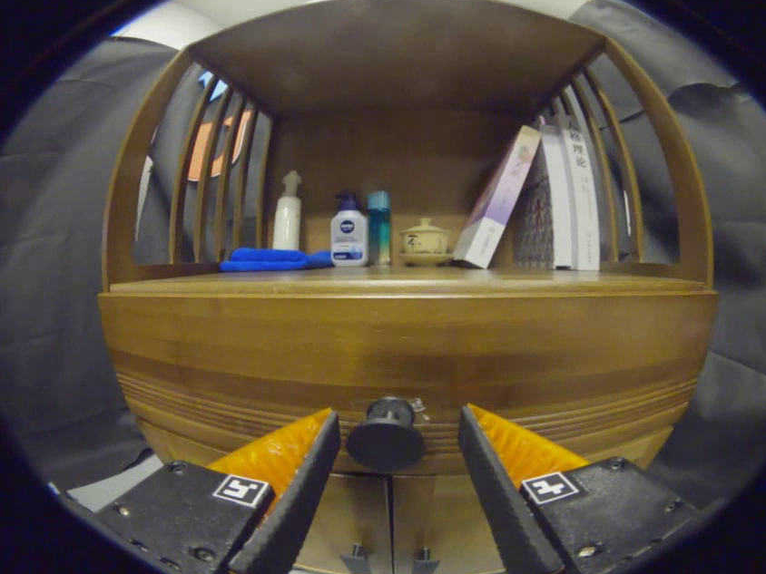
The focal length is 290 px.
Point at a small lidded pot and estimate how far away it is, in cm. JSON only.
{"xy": [426, 240], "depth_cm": 42.7}
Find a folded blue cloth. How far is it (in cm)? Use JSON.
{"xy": [265, 260], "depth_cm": 37.1}
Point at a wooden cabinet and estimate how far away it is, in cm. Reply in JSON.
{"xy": [406, 356], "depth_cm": 15.5}
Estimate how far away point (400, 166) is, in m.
0.48
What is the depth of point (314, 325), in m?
0.16
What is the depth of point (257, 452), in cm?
9.3
